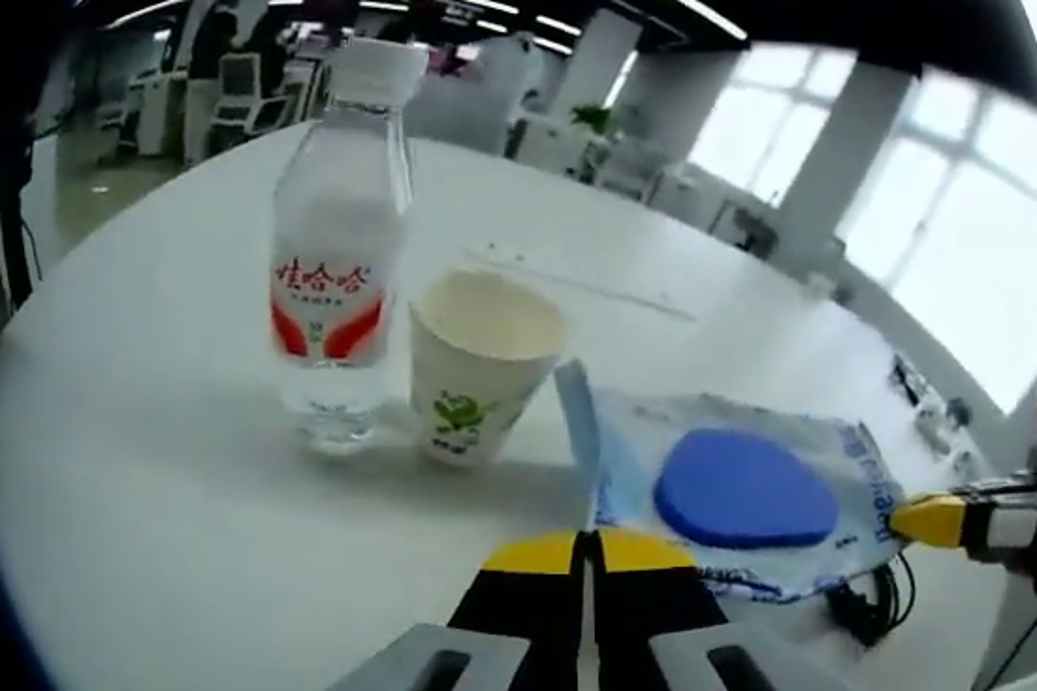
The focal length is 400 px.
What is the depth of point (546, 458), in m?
0.227
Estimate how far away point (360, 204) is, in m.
0.109
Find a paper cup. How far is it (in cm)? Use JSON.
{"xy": [478, 364], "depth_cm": 15.0}
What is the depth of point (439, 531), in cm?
16.5
